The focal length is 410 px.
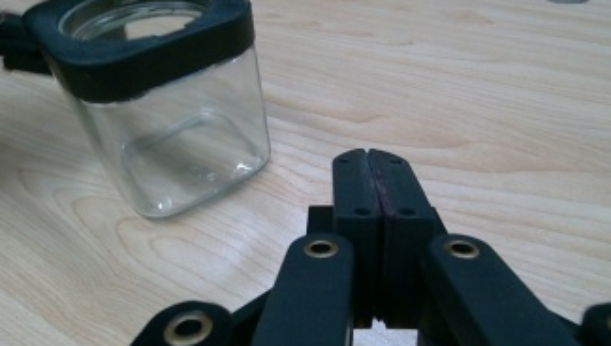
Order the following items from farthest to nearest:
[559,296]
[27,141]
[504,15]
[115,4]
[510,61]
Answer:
[504,15] > [510,61] > [27,141] > [115,4] > [559,296]

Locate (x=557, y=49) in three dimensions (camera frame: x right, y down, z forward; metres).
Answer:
(0.181, -0.089, 0.280)

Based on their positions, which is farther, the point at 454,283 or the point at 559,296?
the point at 559,296

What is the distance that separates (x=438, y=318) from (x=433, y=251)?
0.012 m

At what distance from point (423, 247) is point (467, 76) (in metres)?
0.221

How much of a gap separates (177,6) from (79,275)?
119 mm

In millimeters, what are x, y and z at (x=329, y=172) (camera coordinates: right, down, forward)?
(13, 0, 206)

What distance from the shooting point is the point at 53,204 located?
8.03 inches

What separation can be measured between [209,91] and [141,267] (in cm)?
7.8

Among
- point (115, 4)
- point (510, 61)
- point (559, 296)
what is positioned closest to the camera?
point (559, 296)

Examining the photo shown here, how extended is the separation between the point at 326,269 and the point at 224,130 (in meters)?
0.125

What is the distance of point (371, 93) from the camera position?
0.256 m

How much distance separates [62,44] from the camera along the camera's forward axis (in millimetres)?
142

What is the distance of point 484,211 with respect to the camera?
18.0 cm

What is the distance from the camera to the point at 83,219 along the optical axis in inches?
7.68

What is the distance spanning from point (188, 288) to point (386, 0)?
30.3 cm

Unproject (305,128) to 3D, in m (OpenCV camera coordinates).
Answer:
(0.000, -0.025, 0.234)

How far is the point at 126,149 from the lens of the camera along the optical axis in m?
0.159

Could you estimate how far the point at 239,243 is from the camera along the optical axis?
0.583 feet

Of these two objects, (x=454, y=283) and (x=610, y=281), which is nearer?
(x=454, y=283)

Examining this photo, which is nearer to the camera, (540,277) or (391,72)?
(540,277)

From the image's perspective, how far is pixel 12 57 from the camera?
0.636ft

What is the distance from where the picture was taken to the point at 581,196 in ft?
0.596
